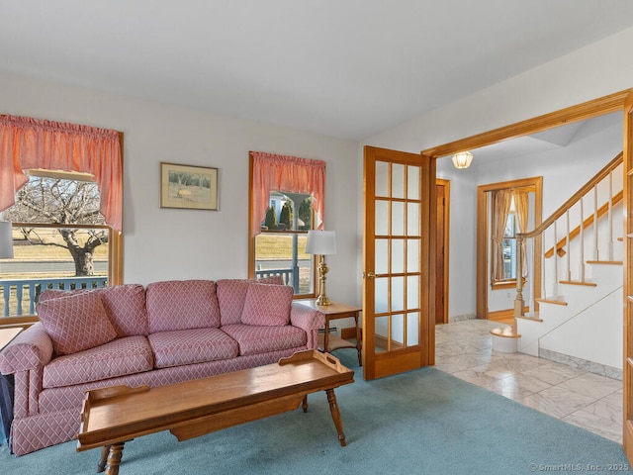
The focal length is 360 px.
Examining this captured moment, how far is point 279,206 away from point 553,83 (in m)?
2.78

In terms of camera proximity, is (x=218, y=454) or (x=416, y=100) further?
(x=416, y=100)

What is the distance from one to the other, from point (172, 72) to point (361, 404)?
2.96m

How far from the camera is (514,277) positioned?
6.87 m

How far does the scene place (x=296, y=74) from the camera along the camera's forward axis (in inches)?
114

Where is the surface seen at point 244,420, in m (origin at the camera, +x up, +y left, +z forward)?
(-0.98, 0.39, 1.95)

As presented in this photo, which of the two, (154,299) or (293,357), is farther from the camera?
(154,299)

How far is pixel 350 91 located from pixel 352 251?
6.86 ft

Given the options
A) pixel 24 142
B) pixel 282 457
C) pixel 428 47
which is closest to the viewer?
pixel 282 457

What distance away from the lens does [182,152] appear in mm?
3619

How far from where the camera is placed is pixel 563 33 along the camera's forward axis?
2.28 metres

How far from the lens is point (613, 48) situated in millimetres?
2297

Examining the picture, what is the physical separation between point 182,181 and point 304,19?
2045 mm

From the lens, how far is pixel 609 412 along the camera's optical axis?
8.72 ft

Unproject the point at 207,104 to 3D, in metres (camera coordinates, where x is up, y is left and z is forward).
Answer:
(1.30, 1.07, 3.53)

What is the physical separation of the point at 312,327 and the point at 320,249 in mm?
903

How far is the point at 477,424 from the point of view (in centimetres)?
246

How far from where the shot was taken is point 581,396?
2961 mm

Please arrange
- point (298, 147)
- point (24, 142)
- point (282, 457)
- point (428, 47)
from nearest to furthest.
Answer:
1. point (282, 457)
2. point (428, 47)
3. point (24, 142)
4. point (298, 147)

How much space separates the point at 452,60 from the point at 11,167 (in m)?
3.51

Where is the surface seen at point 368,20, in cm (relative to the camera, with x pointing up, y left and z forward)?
(131, -31, 218)

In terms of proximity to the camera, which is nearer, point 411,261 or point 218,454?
point 218,454

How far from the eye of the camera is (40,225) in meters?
3.10
